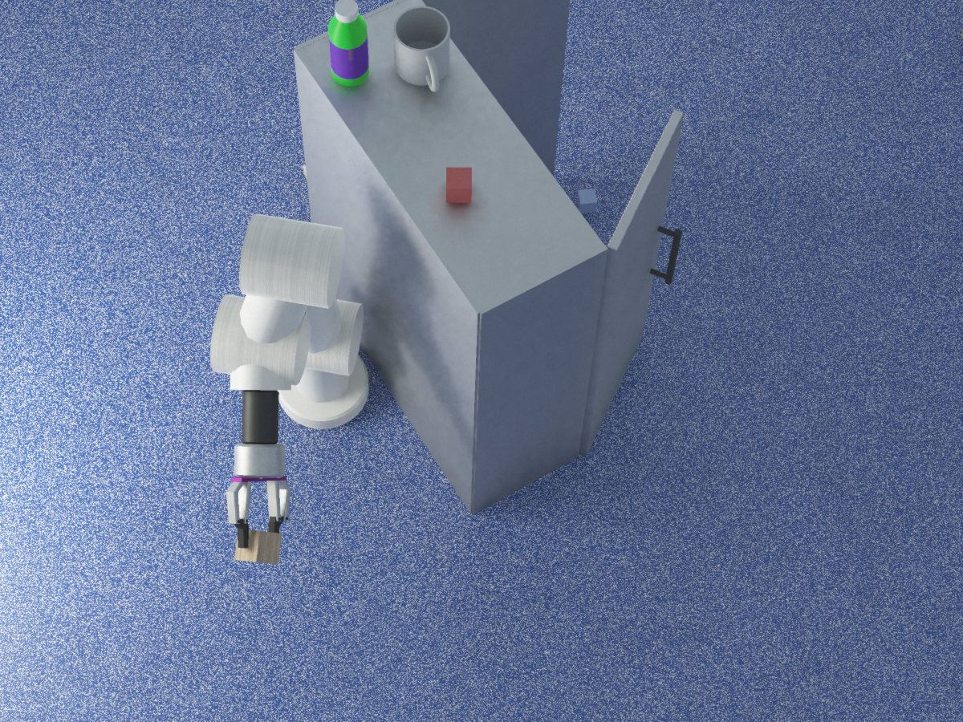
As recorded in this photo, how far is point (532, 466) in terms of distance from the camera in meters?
3.009

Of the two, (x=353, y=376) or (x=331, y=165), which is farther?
(x=353, y=376)

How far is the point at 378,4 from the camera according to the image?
350.6cm

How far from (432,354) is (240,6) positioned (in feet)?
3.290

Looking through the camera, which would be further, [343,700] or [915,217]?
[915,217]

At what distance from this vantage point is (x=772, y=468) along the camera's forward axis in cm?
308.2

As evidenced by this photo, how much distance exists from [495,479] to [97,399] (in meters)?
0.654

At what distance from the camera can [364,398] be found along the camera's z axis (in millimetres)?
3102

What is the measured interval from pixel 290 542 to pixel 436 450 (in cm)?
26.3

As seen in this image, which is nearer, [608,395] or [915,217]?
[608,395]

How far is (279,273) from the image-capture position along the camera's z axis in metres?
2.607

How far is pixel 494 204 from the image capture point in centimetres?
257.7

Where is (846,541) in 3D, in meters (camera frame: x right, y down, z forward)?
(0.558, 0.277, 3.024)

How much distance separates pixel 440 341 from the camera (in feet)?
8.928

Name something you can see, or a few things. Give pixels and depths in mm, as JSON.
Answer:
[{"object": "bottle", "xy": [348, 44], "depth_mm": 2585}, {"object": "mug", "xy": [422, 46], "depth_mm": 2694}]

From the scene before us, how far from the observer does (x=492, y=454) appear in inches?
113.54

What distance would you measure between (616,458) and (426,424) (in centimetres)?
30.7

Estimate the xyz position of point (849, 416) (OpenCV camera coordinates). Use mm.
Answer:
(582, 88, 3128)
